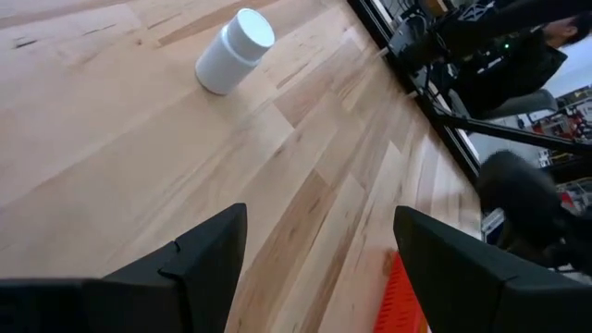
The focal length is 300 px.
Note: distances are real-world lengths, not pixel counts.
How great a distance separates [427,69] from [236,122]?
513 mm

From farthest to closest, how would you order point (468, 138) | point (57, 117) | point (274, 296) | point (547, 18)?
point (468, 138), point (547, 18), point (274, 296), point (57, 117)

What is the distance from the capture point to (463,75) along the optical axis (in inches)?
75.58

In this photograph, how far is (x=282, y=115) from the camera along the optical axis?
32.9 centimetres

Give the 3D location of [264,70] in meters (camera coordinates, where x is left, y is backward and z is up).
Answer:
(0.038, -0.335, 0.110)

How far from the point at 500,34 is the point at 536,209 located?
39.6cm

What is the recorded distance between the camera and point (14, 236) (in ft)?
0.50

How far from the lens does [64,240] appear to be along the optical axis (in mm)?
165

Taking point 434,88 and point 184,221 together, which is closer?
point 184,221

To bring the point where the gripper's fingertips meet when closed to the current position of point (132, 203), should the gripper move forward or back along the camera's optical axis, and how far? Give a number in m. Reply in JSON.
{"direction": "forward", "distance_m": 0.086}

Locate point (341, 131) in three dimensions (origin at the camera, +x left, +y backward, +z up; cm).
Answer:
(-5.8, -39.8, 4.9)

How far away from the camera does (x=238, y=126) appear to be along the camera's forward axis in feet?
0.92

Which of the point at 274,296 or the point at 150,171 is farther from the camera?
the point at 274,296

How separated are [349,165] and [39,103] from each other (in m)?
0.30

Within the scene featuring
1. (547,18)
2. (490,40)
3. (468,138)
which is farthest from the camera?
(468,138)

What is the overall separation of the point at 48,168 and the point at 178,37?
0.520 feet

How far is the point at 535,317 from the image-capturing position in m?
0.05

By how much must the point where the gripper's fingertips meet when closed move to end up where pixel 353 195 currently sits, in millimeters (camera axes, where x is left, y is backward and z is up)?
(-58, -255, -14)

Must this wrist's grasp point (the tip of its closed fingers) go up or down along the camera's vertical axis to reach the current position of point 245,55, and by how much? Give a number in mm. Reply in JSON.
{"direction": "up", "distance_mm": 109}

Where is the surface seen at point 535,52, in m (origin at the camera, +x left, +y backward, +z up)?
(-1.276, -1.592, 0.626)

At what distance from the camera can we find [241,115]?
0.29 meters

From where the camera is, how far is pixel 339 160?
0.37m

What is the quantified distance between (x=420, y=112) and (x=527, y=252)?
0.47 meters

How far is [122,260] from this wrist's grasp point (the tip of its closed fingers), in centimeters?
14.2

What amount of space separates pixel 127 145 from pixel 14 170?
60 mm

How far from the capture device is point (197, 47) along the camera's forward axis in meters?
0.28

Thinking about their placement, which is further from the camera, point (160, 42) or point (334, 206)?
point (334, 206)
